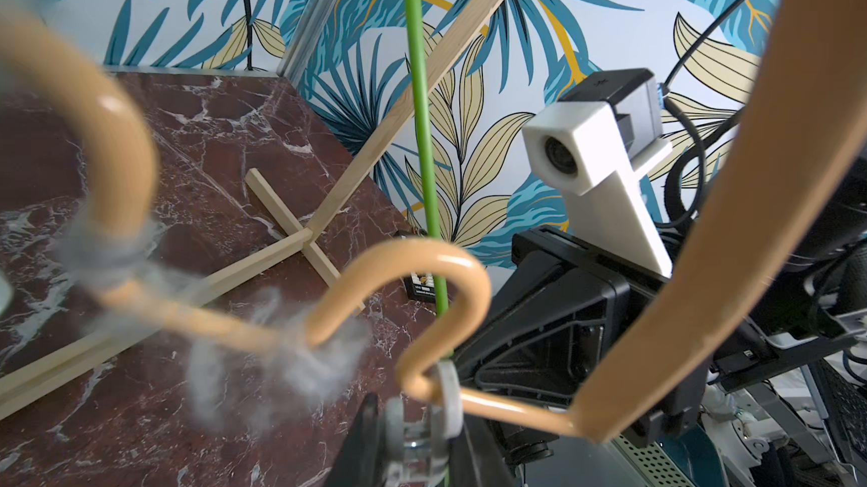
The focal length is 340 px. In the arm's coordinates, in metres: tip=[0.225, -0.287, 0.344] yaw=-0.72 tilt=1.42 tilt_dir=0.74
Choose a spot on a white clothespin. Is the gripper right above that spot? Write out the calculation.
White clothespin: pixel (423, 428)
Spot straight below the gripper: below the picture
Offset right in the picture ≈ -0.004 m
Offset up in the picture ≈ -0.009 m (measured in the arm's xy plane; from this camera angle, the point appears above the landing spot)
Picture right, in the arm's axes = (cos(yaw), sin(yaw)) = (cos(-0.72), sin(-0.72)) = (0.752, -0.659)
Picture up, in the arm's axes = (-sin(yaw), cos(yaw)) = (0.659, 0.752)
Move = offset right × picture right + offset up × picture up = -0.004 × (0.752, -0.659) + (-0.009) × (0.659, 0.752) = (-0.009, -0.004) m
Goal = tip + move = (0.225, -0.287) + (-0.009, -0.004) = (0.216, -0.291) m
Distance to move = √((-0.009)² + (-0.004)²) = 0.010 m
Lined up (within 0.02 m)? 0.010 < 0.02, so yes
